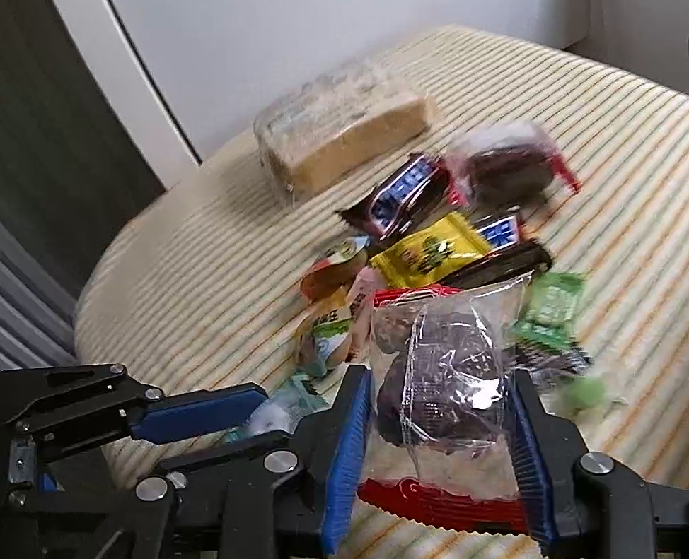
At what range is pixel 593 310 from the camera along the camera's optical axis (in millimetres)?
167

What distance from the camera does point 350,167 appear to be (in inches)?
11.11

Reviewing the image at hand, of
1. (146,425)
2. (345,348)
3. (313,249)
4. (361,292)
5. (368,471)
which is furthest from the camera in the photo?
(313,249)

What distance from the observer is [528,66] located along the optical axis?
0.303m

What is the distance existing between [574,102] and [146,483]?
0.318 meters

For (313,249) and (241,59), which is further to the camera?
(241,59)

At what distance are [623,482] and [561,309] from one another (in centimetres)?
11.7

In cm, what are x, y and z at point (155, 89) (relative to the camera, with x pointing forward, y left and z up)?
(33.7, 17.6, 16.3)

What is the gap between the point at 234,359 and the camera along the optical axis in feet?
0.721

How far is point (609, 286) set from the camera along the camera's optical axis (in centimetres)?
17.1

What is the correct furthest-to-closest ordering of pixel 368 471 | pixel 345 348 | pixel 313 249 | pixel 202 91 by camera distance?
pixel 202 91 → pixel 313 249 → pixel 345 348 → pixel 368 471

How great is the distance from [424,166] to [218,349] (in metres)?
0.153

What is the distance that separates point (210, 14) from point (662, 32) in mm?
571

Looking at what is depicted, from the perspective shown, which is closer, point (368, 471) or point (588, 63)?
point (368, 471)

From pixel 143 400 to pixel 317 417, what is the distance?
101 mm

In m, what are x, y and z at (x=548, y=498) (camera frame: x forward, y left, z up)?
(0.065, -0.035, -0.041)

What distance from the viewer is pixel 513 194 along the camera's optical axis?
0.214 meters

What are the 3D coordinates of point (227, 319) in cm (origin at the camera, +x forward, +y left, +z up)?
(23.9, 6.6, -2.2)

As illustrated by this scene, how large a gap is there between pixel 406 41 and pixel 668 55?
390 millimetres

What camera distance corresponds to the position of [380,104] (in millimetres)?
265

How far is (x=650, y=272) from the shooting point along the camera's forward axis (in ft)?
0.543

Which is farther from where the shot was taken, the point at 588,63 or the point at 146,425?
the point at 588,63

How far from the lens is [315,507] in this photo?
0.071 meters
